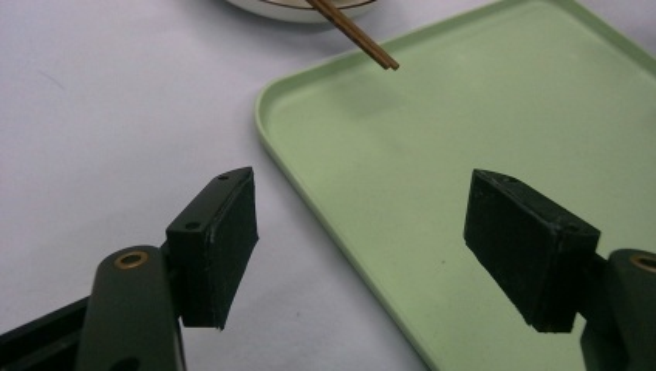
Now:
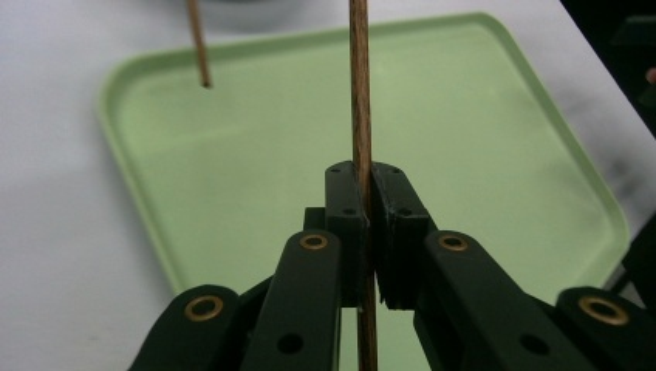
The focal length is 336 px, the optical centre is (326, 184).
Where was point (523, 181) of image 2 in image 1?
[637, 130]
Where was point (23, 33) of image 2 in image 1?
[189, 84]
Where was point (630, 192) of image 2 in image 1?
out of view
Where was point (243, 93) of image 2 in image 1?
[358, 96]
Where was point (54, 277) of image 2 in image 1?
[258, 264]
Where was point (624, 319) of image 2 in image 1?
on the gripper
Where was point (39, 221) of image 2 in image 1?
hidden
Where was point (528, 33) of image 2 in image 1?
out of view
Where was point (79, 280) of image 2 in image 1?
[277, 265]
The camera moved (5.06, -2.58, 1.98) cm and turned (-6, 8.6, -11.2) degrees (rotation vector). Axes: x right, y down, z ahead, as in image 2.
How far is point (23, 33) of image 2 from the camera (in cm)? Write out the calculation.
Match in image 1: (189, 84)
Lens distortion: small
Corrected for the turn = (189, 84) rotated by (6, -8.6, 11.2) degrees = (148, 2)
Disparity in x = 148 - 23 = 125 px
Pixels from centre = 148 - 326 = -178 px
Depth = (focal length * move right - pixels from centre * move ahead) / disparity = (336 * 5.06 - (-178) * 1.98) / 125 = (1700.16 - (-352.44)) / 125 = 2052.6 / 125 = 16.4 cm
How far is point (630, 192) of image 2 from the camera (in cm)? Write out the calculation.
Match in image 1: out of view, so can't triangulate
Estimated depth ~ 36.0 cm
